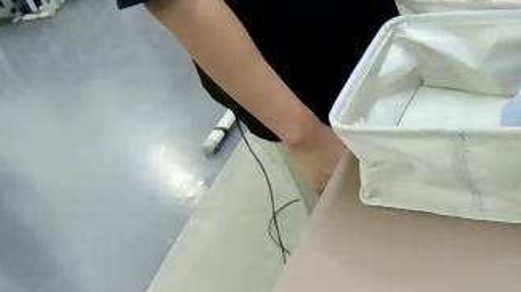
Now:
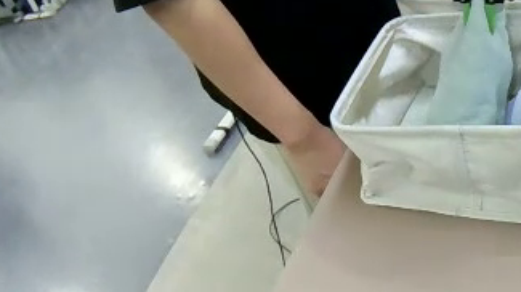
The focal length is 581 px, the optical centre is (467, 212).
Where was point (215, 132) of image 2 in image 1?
[214, 132]
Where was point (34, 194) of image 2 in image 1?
[33, 195]
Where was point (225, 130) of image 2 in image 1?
[223, 130]
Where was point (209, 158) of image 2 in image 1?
[207, 158]
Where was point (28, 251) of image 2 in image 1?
[27, 251]
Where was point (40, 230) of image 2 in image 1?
[40, 230]
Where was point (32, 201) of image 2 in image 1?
[32, 201]
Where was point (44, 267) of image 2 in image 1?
[43, 267]
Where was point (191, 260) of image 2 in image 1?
[190, 261]
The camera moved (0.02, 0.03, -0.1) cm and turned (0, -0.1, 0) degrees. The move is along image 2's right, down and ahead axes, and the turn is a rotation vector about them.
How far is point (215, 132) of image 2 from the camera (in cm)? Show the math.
Match in image 1: (214, 132)
Lens distortion: too large to triangulate
Depth: about 216.1 cm
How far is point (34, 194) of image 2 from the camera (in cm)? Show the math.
Match in image 1: (33, 195)
Lens distortion: too large to triangulate
Depth: about 213.5 cm
